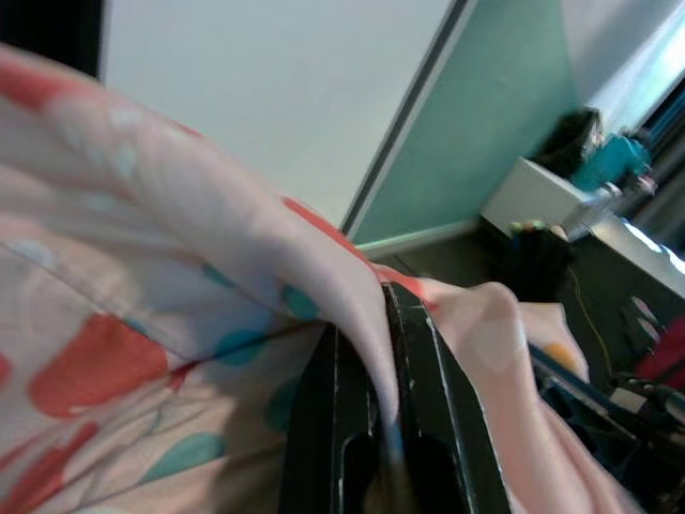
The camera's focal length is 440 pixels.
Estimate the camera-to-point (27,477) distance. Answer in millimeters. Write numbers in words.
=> ninety-one millimetres
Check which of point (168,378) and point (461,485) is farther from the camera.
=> point (168,378)
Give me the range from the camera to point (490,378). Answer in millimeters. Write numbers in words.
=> one hundred seven millimetres
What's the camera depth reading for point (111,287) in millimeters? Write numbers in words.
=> one hundred three millimetres
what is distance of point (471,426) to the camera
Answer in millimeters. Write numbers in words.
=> sixty-eight millimetres
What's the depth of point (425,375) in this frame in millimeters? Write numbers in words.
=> seventy-three millimetres
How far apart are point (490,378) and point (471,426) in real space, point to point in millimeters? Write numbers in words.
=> forty-two millimetres
